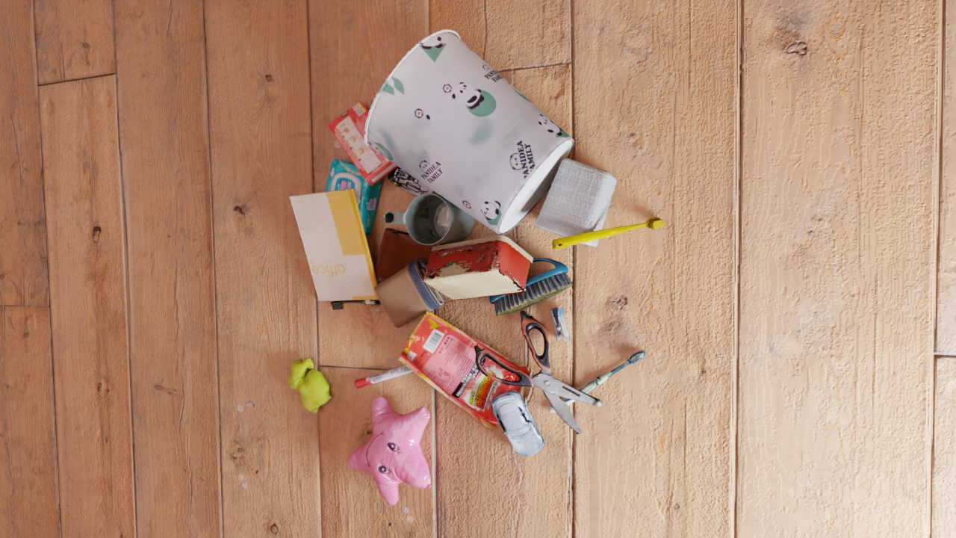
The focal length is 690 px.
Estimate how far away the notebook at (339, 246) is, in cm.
124.2
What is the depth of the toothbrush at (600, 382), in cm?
110.1
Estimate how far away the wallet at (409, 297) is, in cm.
119.2
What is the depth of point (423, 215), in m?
1.111
